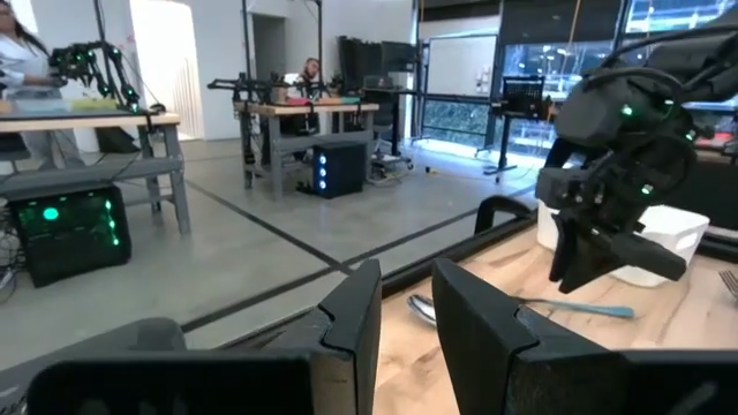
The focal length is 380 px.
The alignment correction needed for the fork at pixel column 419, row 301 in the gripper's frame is 3.9cm to the right and 17.5cm down.
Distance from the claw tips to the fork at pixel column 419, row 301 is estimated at 30.9cm.
